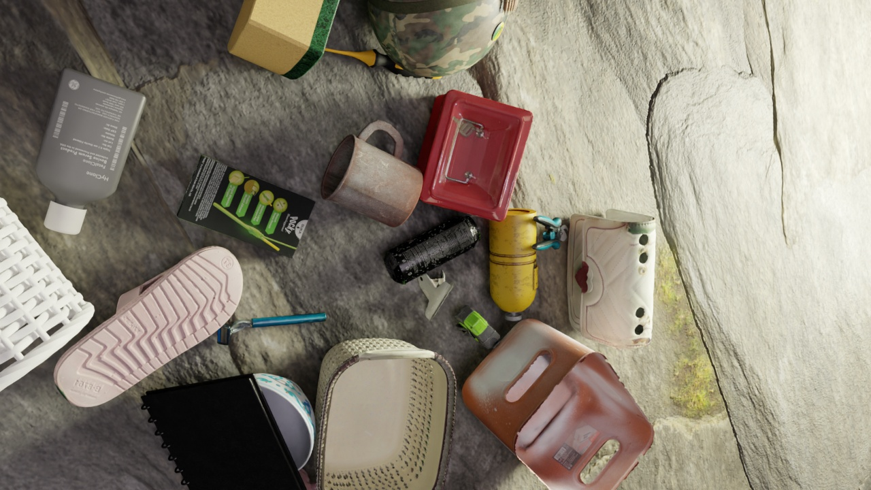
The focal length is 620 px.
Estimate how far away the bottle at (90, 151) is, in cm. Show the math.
Opposite edges: (105, 81), (58, 232)
True size: about 17.7 cm
Size in the image = sqrt((105 - 58)^2 + (232 - 81)^2) = 158 px
Distance = focal length * true size / size in the image = 620 * 17.7 / 158 = 69.5 cm
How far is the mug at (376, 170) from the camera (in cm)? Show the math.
Opposite edges: (332, 154), (421, 193)
True size: about 12.6 cm
Size in the image = sqrt((421 - 332)^2 + (193 - 154)^2) = 97 px
Distance = focal length * true size / size in the image = 620 * 12.6 / 97 = 80.5 cm
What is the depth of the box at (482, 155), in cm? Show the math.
Opposite edges: (487, 98), (455, 211)
True size: about 16.2 cm
Size in the image = sqrt((487 - 455)^2 + (211 - 98)^2) = 117 px
Distance = focal length * true size / size in the image = 620 * 16.2 / 117 = 85.8 cm
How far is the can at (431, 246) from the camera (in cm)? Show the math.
Opposite edges: (387, 271), (477, 225)
True size: about 14.2 cm
Size in the image = sqrt((477 - 387)^2 + (271 - 225)^2) = 101 px
Distance = focal length * true size / size in the image = 620 * 14.2 / 101 = 87.2 cm
